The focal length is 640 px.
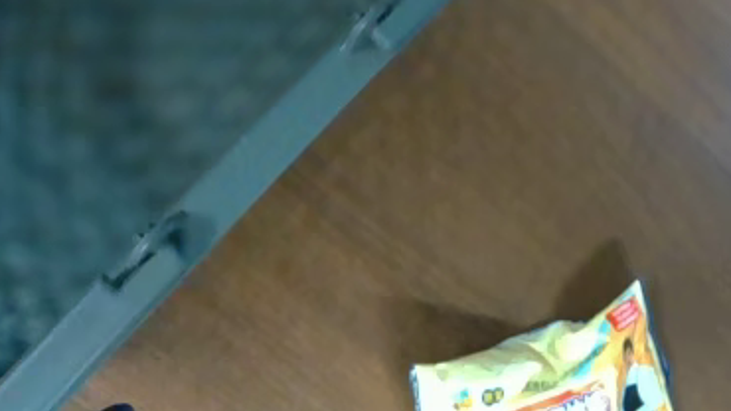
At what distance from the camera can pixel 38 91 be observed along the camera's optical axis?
0.445m

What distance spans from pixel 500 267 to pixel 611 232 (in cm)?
10.5

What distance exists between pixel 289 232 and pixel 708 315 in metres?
0.361

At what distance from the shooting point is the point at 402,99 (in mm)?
508

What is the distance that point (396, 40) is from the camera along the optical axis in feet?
0.684

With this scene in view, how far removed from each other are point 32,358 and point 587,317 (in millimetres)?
421

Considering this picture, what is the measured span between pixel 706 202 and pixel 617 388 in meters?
0.196

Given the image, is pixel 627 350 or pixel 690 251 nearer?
pixel 627 350

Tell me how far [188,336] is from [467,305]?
0.200 m

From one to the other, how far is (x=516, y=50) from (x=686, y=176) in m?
0.190

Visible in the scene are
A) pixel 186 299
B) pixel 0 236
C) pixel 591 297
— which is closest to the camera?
pixel 0 236

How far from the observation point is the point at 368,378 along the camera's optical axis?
0.472 metres

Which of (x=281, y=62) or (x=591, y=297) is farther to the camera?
(x=591, y=297)

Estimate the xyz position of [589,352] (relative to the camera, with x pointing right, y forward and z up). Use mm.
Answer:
(171, 469, -113)

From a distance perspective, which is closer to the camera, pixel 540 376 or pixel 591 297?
pixel 540 376

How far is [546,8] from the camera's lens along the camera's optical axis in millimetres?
540

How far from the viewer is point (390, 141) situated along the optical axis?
50.2 cm

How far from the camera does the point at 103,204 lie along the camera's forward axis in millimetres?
439

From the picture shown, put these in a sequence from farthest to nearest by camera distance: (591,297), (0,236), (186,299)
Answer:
(591,297) → (186,299) → (0,236)

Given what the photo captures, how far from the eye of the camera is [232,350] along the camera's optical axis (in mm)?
463

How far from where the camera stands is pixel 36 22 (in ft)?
1.484

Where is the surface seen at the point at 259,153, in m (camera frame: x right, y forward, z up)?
(-0.031, 0.205, 0.016)

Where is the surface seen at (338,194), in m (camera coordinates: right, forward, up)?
(-0.018, 0.490, 0.008)
